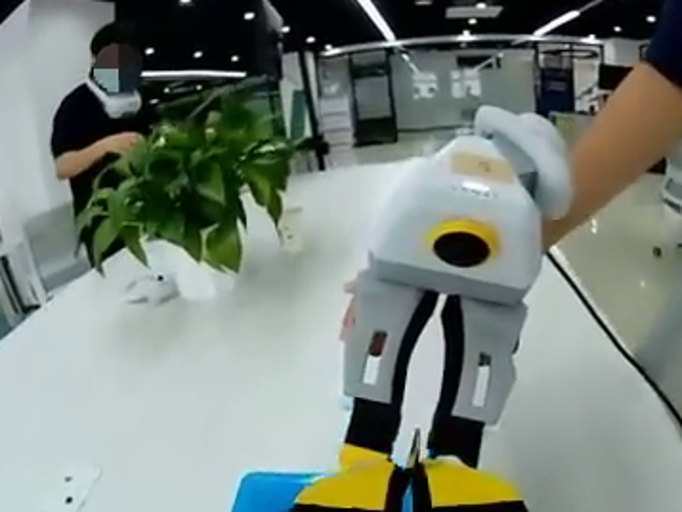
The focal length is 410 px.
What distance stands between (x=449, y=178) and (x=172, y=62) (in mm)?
5778

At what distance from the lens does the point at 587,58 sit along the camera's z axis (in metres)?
4.894

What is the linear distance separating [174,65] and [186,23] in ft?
3.396

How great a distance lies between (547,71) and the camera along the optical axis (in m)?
5.128

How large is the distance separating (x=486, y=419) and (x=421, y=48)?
6248 mm

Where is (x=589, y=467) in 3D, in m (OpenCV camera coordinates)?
(0.196, 0.172, 0.248)

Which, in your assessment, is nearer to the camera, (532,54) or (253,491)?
(253,491)

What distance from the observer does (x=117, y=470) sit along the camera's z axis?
33.0 centimetres

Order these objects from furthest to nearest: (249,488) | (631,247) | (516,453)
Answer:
(631,247) → (516,453) → (249,488)

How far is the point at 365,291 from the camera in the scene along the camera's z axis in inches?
7.72

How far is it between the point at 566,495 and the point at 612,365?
182mm

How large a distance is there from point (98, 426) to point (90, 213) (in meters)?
0.339

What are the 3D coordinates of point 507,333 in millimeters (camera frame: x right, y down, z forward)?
(79, 37, 178)

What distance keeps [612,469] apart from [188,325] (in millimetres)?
595

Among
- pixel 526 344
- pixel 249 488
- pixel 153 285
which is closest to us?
pixel 249 488

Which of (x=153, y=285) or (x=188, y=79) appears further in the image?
(x=188, y=79)

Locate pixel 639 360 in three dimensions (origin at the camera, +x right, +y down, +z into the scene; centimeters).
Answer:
(32.9, 11.4, 34.9)

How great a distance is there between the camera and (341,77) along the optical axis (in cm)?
565.5

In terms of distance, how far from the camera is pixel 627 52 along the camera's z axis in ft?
14.858

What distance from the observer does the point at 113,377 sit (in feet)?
1.626

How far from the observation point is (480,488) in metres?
0.082

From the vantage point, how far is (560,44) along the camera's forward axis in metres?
4.965

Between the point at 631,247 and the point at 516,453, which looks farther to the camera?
the point at 631,247
